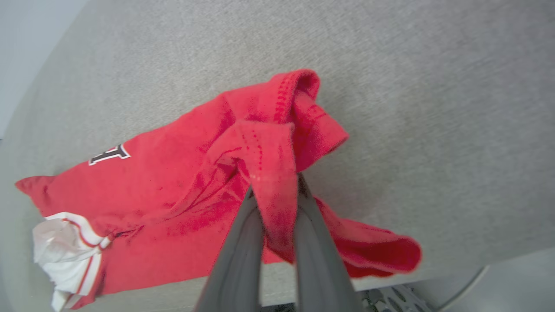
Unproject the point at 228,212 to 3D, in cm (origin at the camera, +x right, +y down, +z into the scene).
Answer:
(-3.7, 4.6, 16.4)

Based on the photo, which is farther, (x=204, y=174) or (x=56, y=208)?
(x=56, y=208)

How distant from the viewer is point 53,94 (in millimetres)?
325

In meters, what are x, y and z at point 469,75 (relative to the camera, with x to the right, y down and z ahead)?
(0.113, -0.046, 0.119)

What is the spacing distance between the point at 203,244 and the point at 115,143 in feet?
0.524

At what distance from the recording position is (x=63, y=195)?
25.2 centimetres

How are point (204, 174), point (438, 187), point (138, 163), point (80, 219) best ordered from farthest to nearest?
point (80, 219) → point (138, 163) → point (204, 174) → point (438, 187)

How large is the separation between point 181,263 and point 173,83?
0.166m

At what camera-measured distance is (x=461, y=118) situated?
0.120 metres

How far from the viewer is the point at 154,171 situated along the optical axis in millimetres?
190

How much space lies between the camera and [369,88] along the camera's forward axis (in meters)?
0.139

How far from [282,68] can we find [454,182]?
0.444ft

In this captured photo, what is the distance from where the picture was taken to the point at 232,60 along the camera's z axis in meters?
0.177

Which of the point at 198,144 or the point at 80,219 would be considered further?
the point at 80,219

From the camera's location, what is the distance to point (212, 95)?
183 mm

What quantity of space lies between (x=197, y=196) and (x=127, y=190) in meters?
0.098

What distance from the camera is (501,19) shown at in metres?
0.113
